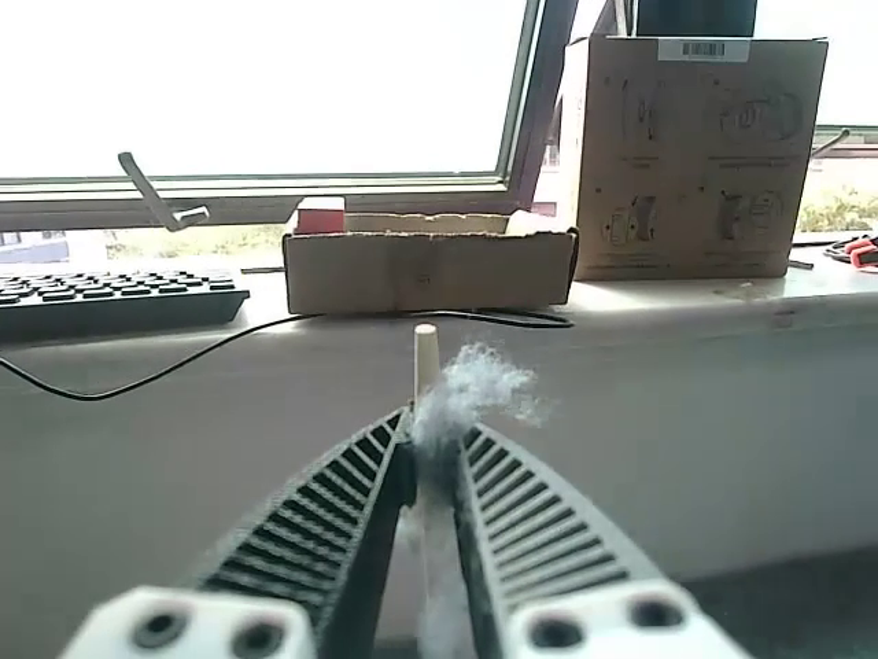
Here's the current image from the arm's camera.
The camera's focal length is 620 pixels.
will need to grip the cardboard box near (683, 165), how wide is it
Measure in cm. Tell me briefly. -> Edge to edge, the cardboard box near (683, 165) spans 18.0 centimetres.
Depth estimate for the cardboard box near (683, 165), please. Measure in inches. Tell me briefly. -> The z-distance from the camera to the cardboard box near (683, 165) is 18.1 inches.
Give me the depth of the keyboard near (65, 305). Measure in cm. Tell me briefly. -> The depth of the keyboard near (65, 305) is 33.9 centimetres.
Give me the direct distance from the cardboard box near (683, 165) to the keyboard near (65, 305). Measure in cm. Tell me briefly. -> The distance separating the cardboard box near (683, 165) and the keyboard near (65, 305) is roughly 41.7 centimetres.
